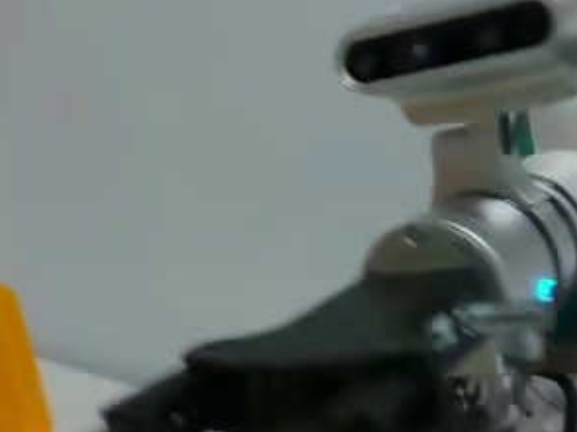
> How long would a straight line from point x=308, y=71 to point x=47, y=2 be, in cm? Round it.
20 centimetres
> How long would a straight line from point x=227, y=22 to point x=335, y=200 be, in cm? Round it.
15 centimetres
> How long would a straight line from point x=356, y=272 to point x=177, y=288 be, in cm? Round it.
13 centimetres
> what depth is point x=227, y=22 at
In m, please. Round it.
0.84 metres
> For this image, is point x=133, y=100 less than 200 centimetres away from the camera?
yes
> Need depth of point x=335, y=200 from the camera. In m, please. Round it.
0.85 metres
